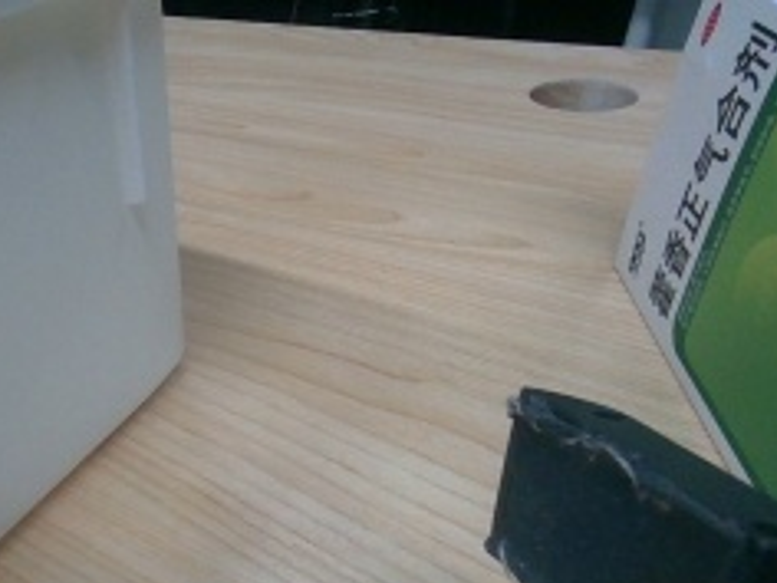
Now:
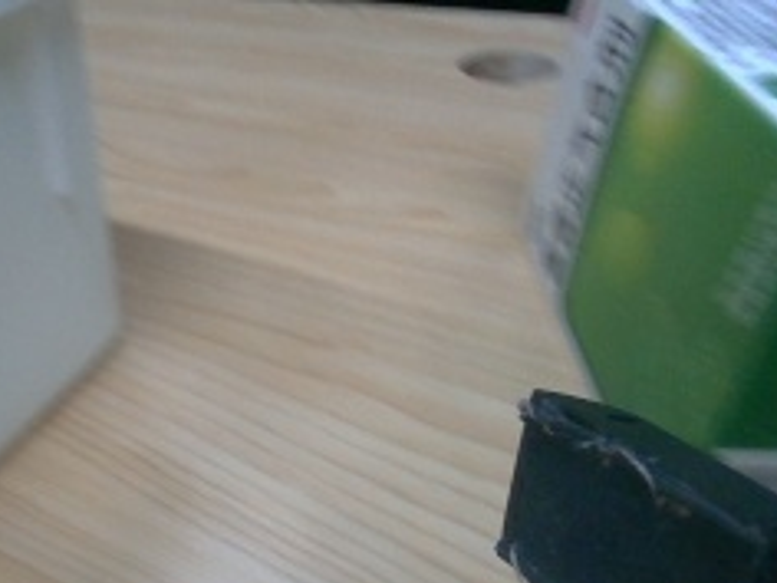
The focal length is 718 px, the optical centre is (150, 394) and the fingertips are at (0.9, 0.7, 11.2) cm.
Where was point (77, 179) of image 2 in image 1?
[151, 186]
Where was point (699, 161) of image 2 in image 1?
out of view
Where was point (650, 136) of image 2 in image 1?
out of view
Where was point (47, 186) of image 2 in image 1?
[119, 192]
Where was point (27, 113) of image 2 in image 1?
[103, 112]
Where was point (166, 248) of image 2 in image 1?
[229, 273]
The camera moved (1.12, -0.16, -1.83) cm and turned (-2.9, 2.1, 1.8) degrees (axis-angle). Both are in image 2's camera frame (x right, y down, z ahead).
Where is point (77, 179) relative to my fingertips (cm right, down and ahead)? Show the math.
Match in image 1: (151, 186)
Lens distortion: small
Without the rotation = (151, 186) rotated by (2.9, -2.1, -1.8) degrees = (117, 146)
Parallax in x = 117 − 77 = 40 px
Pixels from centre = 117 − 150 = -33 px
Depth = (focal length × move right − pixels from centre × move ahead) / parallax = (718 × 1.12 − (-33) × (-1.83)) / 40 = (804.16 − 60.39) / 40 = 743.77 / 40 = 18.6 cm
Right of the camera = (x − centre x) × depth / focal length = (77 − 150) × 18.6 / 718 = -1.9 cm
Down from the camera = (y − centre y) × depth / focal length = (179 − 394) × 18.6 / 718 = -5.6 cm
Offset = (right, down, depth) − fingertips = (-1.9, -5.6, 18.6) − (0.9, 0.7, 11.2) = (-2.8, -6.3, 7.4) cm
Between the fingers? no
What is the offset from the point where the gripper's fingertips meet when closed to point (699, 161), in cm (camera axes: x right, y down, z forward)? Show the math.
Match in image 1: out of view, so can't triangulate
Depth by eye ≈ 14.7 cm
Right of the camera ≈ 11.4 cm
Down from the camera ≈ -4.8 cm
Offset = (right, down, depth) − fingertips = (11.4, -4.8, 14.7) − (0.9, 0.7, 11.2) = (10.5, -5.5, 3.5) cm
Between the fingers? no
